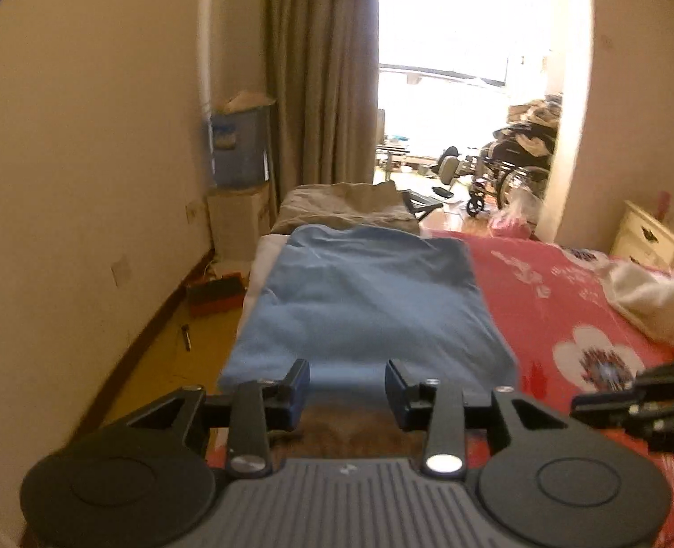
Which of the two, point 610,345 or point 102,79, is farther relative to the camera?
point 102,79

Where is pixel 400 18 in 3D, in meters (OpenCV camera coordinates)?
(0.602, -2.565, 2.545)

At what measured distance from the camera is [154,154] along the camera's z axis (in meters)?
1.11

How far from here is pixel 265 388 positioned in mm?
95

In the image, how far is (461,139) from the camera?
3.03 meters

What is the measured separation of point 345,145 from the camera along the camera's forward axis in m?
1.65

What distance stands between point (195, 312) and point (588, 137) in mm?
2198

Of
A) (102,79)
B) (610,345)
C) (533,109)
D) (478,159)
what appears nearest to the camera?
(610,345)

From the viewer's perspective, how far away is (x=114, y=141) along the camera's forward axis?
2.857ft

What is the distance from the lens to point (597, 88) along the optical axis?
1177mm

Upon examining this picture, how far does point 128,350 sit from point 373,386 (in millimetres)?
1140

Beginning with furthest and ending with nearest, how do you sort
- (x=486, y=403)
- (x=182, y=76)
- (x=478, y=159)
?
(x=478, y=159)
(x=182, y=76)
(x=486, y=403)

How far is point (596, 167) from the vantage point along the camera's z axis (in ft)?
4.61

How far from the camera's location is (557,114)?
66.08 inches

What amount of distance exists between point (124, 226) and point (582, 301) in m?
1.42

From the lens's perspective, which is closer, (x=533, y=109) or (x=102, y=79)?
(x=102, y=79)

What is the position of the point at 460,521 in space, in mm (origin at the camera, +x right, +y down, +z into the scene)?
(20, 41, 40)

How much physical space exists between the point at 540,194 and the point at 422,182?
1029mm

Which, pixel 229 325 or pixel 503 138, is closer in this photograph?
pixel 229 325

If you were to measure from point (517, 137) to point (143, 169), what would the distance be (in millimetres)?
2302

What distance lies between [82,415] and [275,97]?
1713mm

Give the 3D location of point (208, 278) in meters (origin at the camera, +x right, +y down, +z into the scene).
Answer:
(-0.624, 0.017, 1.534)

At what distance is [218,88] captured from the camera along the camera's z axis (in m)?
1.49
